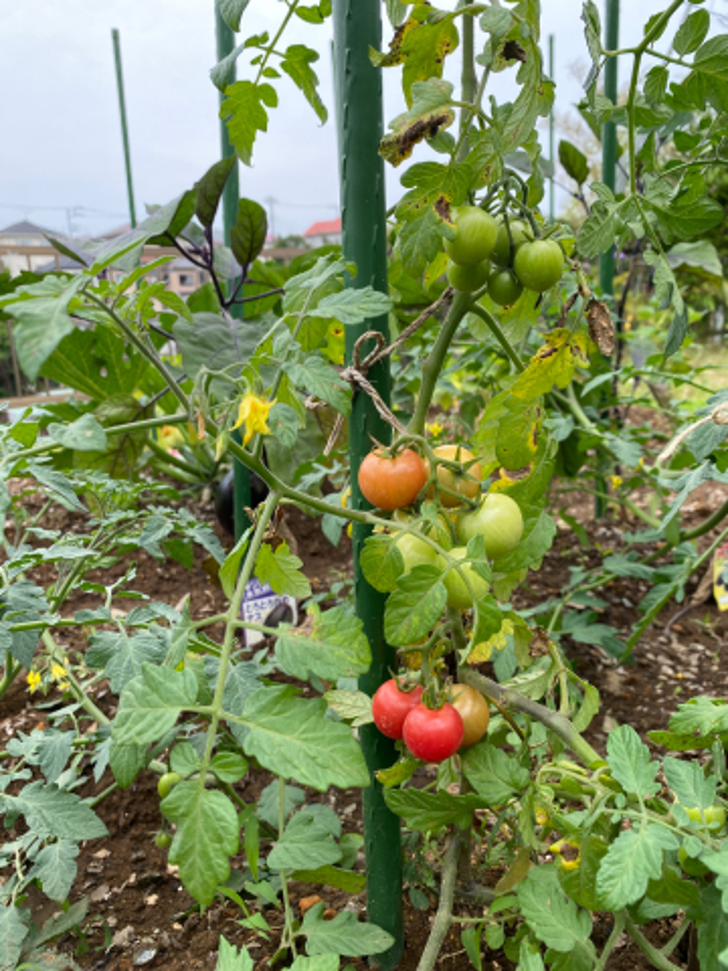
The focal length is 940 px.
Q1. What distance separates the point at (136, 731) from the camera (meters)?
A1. 0.356 meters

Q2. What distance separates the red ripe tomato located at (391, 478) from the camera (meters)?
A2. 0.437 meters

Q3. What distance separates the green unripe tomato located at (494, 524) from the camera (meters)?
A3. 0.429 meters

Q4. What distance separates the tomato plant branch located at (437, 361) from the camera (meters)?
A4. 0.468 meters

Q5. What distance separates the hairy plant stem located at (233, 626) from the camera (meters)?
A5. 0.389 meters

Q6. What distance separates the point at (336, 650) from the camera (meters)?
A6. 0.382 meters

